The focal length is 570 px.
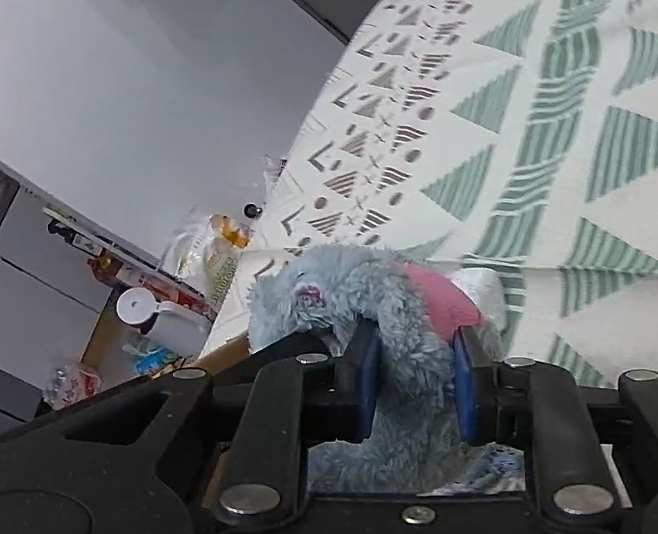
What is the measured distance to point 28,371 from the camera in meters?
2.471

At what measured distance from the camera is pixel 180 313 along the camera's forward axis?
1645 mm

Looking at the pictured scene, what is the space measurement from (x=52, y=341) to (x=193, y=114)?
158.2 cm

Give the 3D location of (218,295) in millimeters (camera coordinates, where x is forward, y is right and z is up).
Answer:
(1480, -290, -78)

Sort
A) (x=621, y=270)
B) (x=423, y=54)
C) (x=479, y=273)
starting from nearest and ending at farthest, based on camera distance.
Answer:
(x=621, y=270) → (x=479, y=273) → (x=423, y=54)

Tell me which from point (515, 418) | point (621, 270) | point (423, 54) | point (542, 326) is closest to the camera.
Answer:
point (515, 418)

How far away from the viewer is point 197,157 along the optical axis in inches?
62.92

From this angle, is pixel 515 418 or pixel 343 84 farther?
pixel 343 84

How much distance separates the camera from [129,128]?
1485mm

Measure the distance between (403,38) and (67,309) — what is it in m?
2.413

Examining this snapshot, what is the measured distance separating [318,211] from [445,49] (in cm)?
22.2

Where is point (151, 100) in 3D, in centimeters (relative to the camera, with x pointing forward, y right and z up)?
(150.7, -51.5, 45.4)

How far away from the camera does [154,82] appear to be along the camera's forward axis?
1.505 meters

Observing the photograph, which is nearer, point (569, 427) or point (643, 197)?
point (569, 427)

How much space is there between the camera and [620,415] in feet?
0.272

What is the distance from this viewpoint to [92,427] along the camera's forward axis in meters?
0.082

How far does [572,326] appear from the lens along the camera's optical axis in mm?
300

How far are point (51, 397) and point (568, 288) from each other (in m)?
2.603

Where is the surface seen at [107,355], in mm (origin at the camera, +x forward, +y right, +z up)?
(2565, -1070, -440)

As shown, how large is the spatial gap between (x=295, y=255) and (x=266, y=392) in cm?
50.3

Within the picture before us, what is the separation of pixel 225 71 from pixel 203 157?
0.271 m

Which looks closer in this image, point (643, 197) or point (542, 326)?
point (643, 197)

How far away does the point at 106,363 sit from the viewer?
8.300ft
